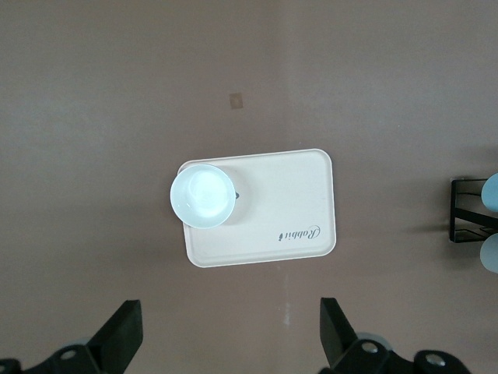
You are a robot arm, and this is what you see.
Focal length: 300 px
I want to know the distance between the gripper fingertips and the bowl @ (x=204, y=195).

around 44 centimetres

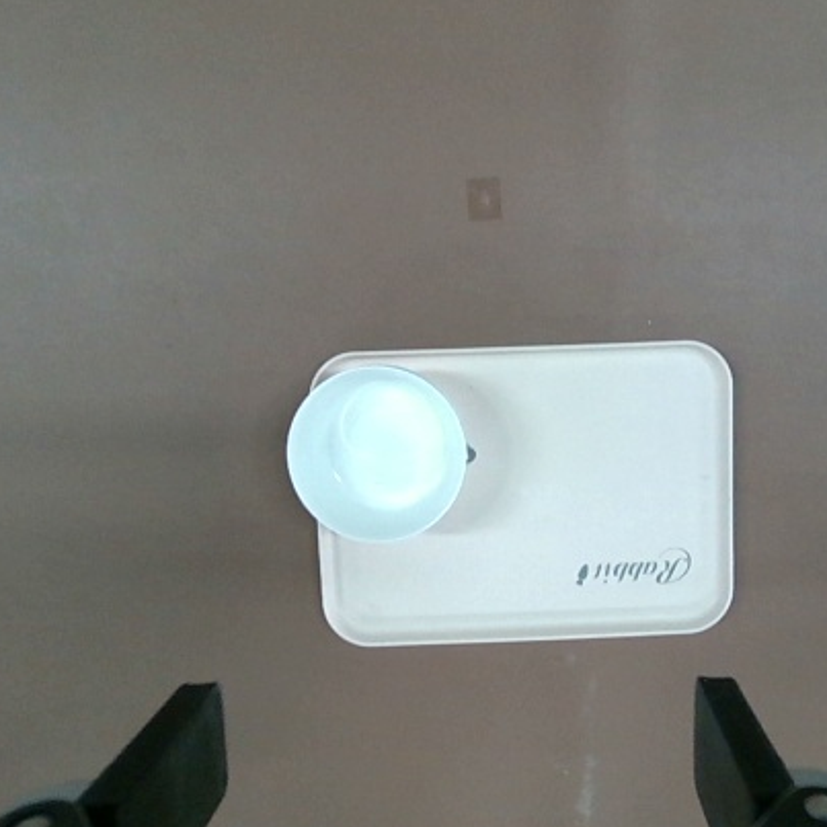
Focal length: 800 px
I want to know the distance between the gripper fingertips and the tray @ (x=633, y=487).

around 44 centimetres

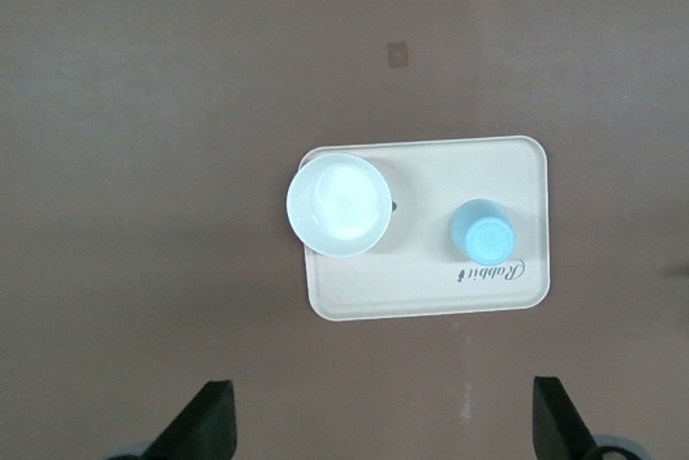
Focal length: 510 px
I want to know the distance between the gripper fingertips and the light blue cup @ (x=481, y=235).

around 39 centimetres

